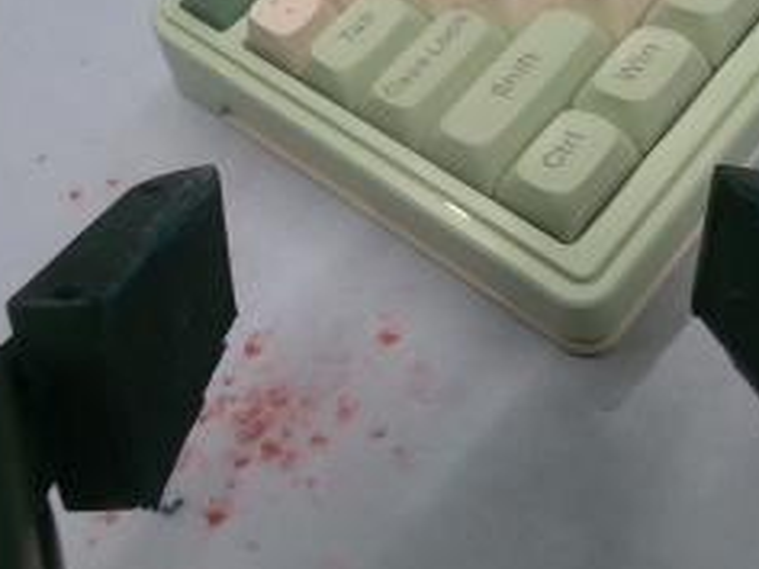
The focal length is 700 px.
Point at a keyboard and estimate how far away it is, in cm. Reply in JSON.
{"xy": [506, 43], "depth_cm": 14.6}
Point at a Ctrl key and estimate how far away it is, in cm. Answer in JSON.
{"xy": [577, 165], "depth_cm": 12.3}
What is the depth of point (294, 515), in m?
0.137
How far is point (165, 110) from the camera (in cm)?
20.6
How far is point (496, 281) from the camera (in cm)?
13.8
